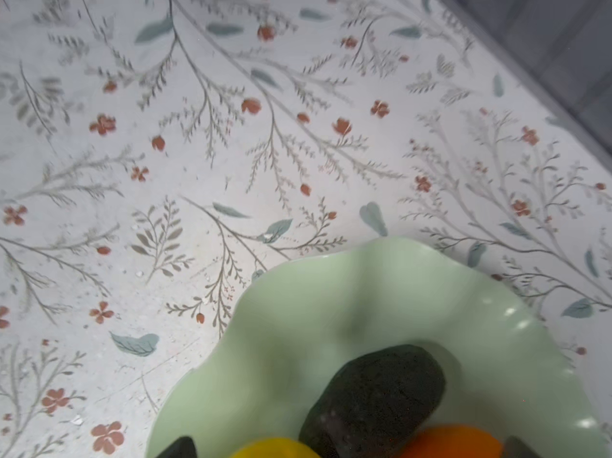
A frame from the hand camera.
Query: What distance lies between the fruit bowl at column 355, row 289 and the tips of the gripper? (in mm) No need to be exact.
Result: 98
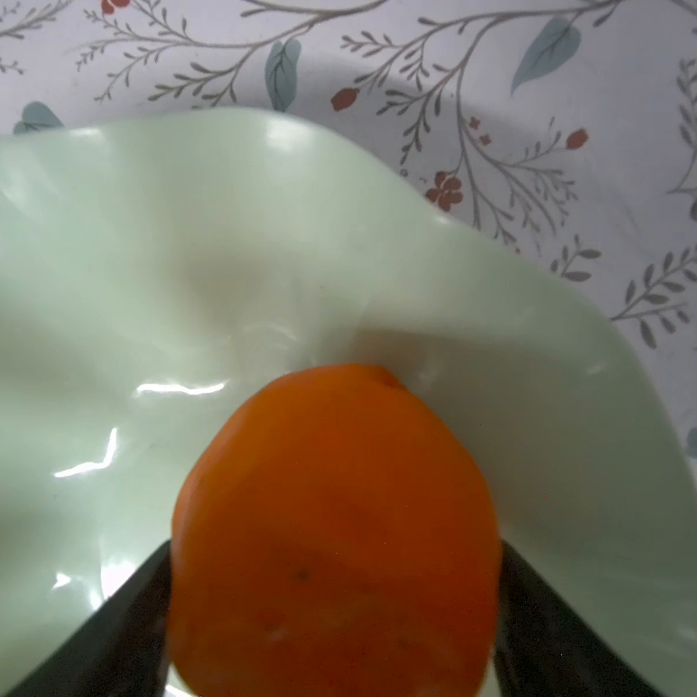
Query: What distance lies between the pale green fruit bowl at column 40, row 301 and the tips of the gripper? (in mm) No need to be exact.
Result: 96
